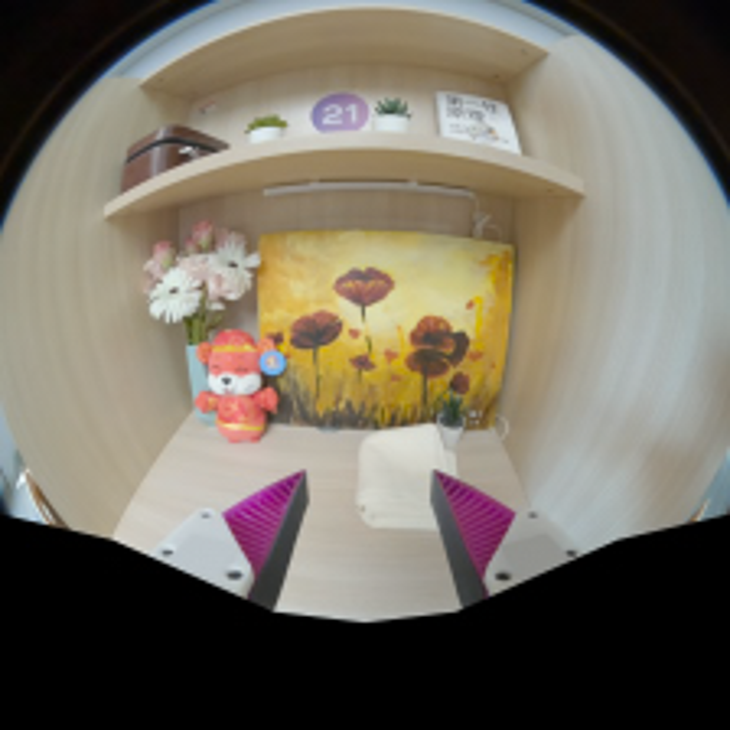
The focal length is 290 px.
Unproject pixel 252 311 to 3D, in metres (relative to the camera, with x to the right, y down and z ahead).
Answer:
(-0.239, -0.112, 0.566)

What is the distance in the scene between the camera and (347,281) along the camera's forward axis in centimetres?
49.9

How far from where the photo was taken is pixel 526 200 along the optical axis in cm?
39.7

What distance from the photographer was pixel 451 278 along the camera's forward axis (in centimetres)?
48.7

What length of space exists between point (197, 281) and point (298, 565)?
47.6cm

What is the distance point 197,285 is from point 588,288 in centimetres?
60.3

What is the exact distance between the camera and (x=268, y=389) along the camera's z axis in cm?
52.0

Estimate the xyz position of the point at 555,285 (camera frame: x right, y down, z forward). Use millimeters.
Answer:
(293, -122, 355)

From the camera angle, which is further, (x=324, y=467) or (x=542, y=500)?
(x=324, y=467)

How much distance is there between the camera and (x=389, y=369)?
1.779 ft

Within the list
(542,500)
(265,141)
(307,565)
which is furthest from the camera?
(542,500)

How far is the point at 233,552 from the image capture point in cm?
7.1

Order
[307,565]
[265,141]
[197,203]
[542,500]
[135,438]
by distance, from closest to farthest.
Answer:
[265,141] < [307,565] < [542,500] < [135,438] < [197,203]

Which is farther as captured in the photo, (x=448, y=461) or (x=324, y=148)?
(x=448, y=461)

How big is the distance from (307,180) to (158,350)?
0.456 metres

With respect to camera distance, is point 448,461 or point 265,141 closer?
point 265,141

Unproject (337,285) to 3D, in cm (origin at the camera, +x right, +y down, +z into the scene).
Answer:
(-5.1, -14.3, 50.2)

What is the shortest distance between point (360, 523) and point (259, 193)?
0.629m

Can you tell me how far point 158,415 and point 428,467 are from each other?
0.557 meters

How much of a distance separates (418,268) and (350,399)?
281 mm

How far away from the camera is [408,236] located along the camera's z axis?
46.8 centimetres

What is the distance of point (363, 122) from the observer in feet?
1.285

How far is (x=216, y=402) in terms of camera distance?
50.9cm
